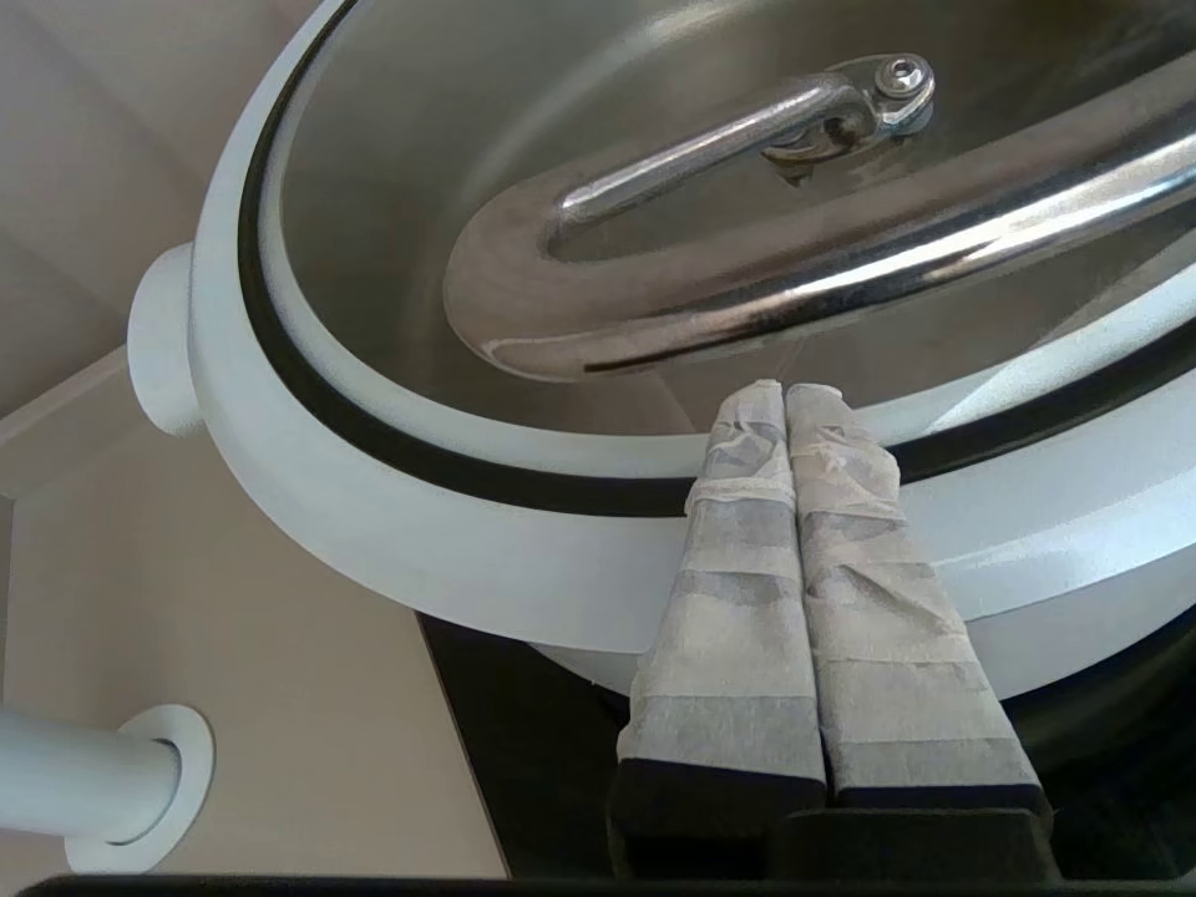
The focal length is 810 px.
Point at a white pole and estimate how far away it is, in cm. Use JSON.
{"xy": [25, 774], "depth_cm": 22.8}
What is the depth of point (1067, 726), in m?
0.20
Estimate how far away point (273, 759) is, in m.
0.26
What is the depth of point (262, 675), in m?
0.28
